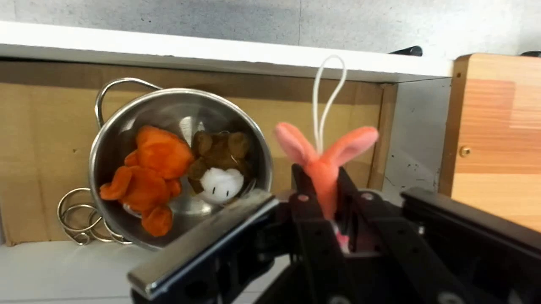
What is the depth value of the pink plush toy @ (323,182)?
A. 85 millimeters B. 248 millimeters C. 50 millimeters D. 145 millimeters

D. 145 millimeters

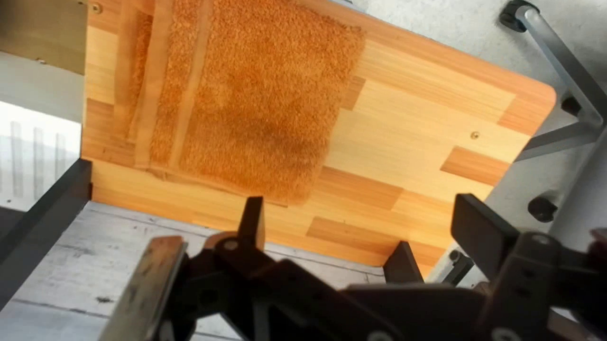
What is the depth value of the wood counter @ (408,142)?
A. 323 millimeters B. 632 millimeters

A. 323 millimeters

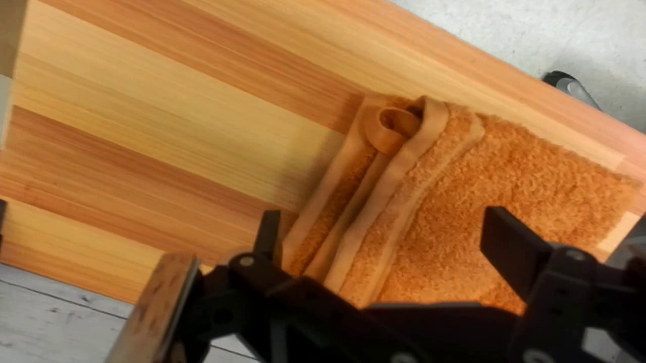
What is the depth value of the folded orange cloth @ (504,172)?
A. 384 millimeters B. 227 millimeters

B. 227 millimeters

